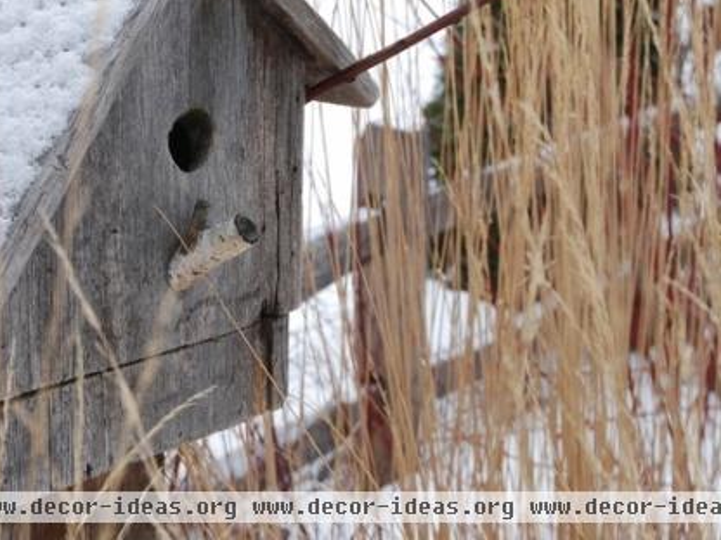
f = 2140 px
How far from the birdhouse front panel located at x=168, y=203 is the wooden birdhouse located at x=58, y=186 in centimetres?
11 centimetres
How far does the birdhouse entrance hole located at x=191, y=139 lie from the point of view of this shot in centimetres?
124 centimetres
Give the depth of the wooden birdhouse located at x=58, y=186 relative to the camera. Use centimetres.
111 centimetres
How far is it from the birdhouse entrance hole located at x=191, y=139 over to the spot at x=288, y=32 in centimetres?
9 centimetres
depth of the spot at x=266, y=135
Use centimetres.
126 centimetres
